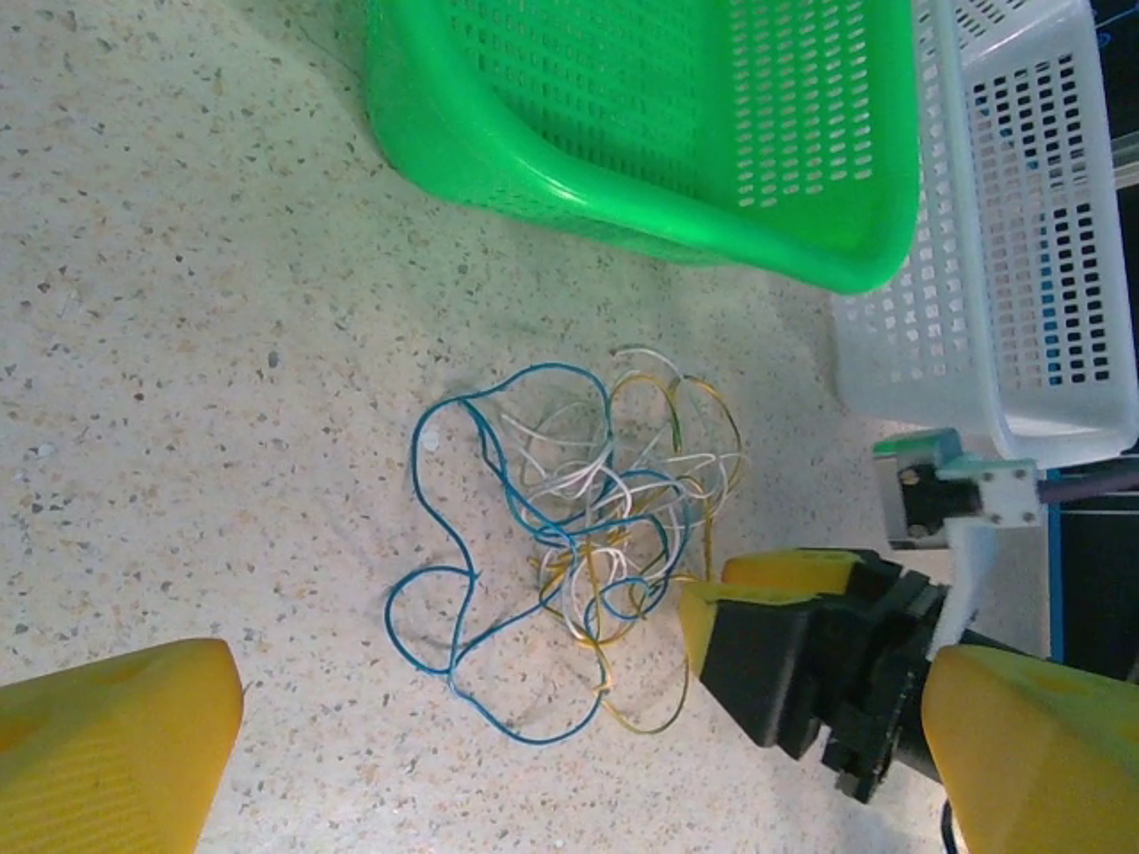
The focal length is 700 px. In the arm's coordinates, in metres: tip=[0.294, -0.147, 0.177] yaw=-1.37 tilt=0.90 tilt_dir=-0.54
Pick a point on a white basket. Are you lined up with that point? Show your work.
White basket: pixel (938, 354)
Spot straight below the gripper: (245, 589)
Gap right in the image ≈ 0.314 m
Gap up in the image ≈ 0.112 m
Image right, in the arm's axes = (cos(yaw), sin(yaw)) = (cos(-1.37), sin(-1.37)) = (0.199, -0.980)
Image up, in the arm's axes = (-sin(yaw), cos(yaw)) = (0.980, 0.199)
Move = gap right × image right + gap up × image up = 0.314 × (0.199, -0.980) + 0.112 × (0.980, 0.199) = (0.172, -0.285) m
Goal = tip + move = (0.294, -0.147) + (0.172, -0.285) = (0.466, -0.432) m
Distance to move = √(0.172² + (-0.285)²) = 0.333 m
Lined up (within 0.02 m)? 0.333 ≥ 0.02, so no
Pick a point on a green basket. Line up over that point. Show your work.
Green basket: pixel (694, 132)
Spot straight below the gripper: (245, 589)
Gap right in the image ≈ 0.205 m
Gap up in the image ≈ 0.230 m
Image right, in the arm's axes = (cos(yaw), sin(yaw)) = (cos(-1.37), sin(-1.37)) = (0.199, -0.980)
Image up, in the arm's axes = (-sin(yaw), cos(yaw)) = (0.980, 0.199)
Move = gap right × image right + gap up × image up = 0.205 × (0.199, -0.980) + 0.230 × (0.980, 0.199) = (0.266, -0.155) m
Goal = tip + move = (0.294, -0.147) + (0.266, -0.155) = (0.560, -0.302) m
Distance to move = √(0.266² + (-0.155)²) = 0.308 m
Lined up before moving (within 0.02 m)? 0.308 ≥ 0.02, so no
